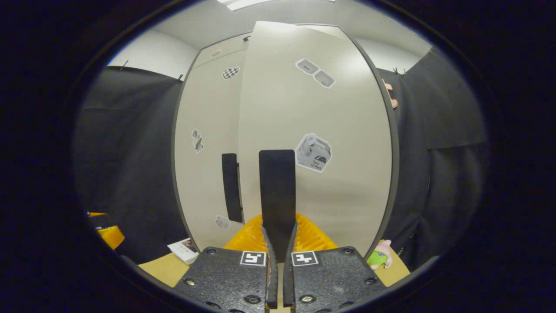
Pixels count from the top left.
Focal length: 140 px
(1) Please tell me the depth of the surface at (329, 221) as seen from the camera. In millimetres, please. Digits only.
Solution: 148
(2) need distance the surface at (361, 201) to the surface at (312, 87)
In millimetres, please. Digits only.
Solution: 168
(3) If you measured straight from the surface at (359, 240) to the surface at (329, 221) with a ruler, what would you get, in millimetres? Digits only.
Solution: 73
(4) how far away is the surface at (193, 105) from the surface at (262, 85)
In millimetres, please. Digits only.
Solution: 113
(5) Compute the depth of the surface at (361, 201) in camera coordinates. In millimetres, please. Digits only.
Solution: 142
(6) Depth reading at the surface at (179, 120), in millimetres? Digits only.
Solution: 177
(7) Say the depth of the surface at (262, 85). In millimetres, please. Digits only.
Solution: 150
(8) Can you see whether the surface at (359, 240) or the surface at (193, 105) is farther from the camera?
Solution: surface at (193, 105)
